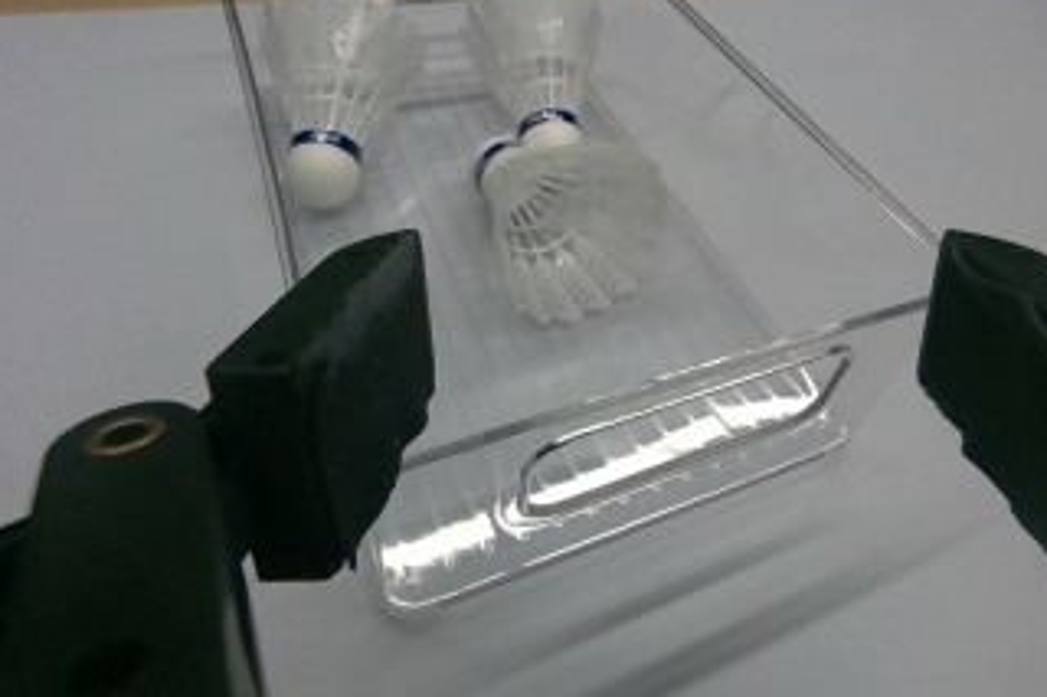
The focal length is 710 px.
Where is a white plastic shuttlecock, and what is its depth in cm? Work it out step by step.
Pixel: (341, 44)
Edge pixels: (281, 101), (413, 78)
Size in pixels = √((413 - 281)² + (101 - 78)²) = 134 px
True size ≈ 5.1 cm
Distance = focal length × true size / size in pixels = 710 × 5.1 / 134 = 27.0 cm
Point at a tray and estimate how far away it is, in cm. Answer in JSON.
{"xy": [616, 417], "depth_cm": 14.3}
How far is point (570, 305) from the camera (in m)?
0.253
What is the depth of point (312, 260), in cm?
25.3
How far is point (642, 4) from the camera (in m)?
0.293
